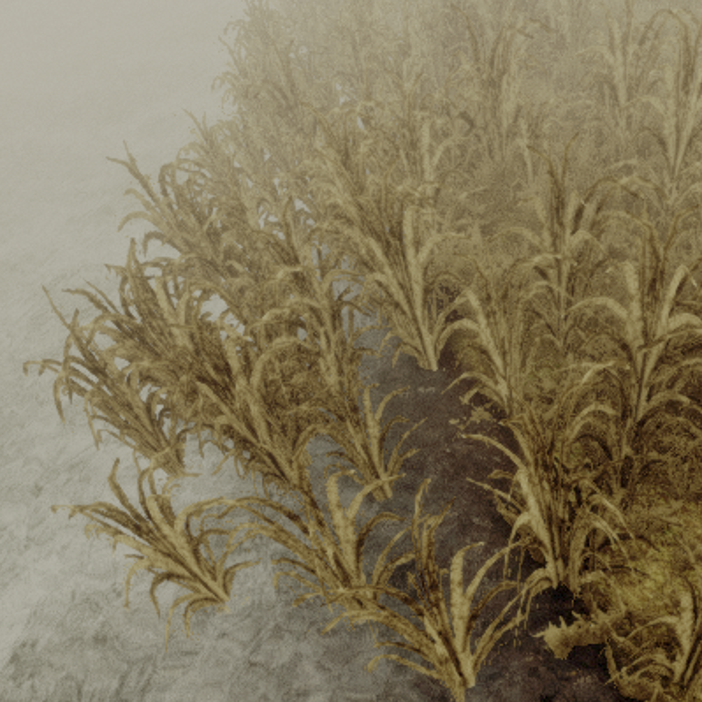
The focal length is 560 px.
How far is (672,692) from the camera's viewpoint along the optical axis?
2956mm

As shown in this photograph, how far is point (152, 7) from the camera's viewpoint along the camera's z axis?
80.4 feet

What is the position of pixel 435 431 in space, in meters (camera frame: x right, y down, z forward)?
(0.66, 0.65, 4.51)

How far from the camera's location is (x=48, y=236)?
9.59 m

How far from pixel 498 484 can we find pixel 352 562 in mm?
1382

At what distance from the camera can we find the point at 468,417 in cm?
452

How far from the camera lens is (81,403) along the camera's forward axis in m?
6.09

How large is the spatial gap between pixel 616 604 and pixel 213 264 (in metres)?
4.49

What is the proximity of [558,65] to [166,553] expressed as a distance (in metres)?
7.41

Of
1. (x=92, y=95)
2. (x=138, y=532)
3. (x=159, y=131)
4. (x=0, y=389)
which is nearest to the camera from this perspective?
(x=138, y=532)

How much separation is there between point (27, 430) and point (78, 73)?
56.6ft

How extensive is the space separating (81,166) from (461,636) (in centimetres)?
1219

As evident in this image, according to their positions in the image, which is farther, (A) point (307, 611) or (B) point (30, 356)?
(B) point (30, 356)

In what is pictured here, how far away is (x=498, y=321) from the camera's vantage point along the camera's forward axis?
3.90 meters

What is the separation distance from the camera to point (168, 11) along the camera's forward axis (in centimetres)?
2266

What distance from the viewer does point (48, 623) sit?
14.0 ft

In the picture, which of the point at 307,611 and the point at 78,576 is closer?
the point at 307,611

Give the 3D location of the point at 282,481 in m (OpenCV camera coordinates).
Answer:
(-0.54, 1.02, 4.35)

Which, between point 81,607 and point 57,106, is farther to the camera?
point 57,106

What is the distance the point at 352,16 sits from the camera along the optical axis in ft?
26.4

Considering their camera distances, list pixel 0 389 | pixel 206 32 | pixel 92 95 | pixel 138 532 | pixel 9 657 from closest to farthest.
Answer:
pixel 138 532 < pixel 9 657 < pixel 0 389 < pixel 92 95 < pixel 206 32

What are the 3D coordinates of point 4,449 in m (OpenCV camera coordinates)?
(-3.74, 1.07, 5.88)

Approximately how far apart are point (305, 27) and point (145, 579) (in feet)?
32.8
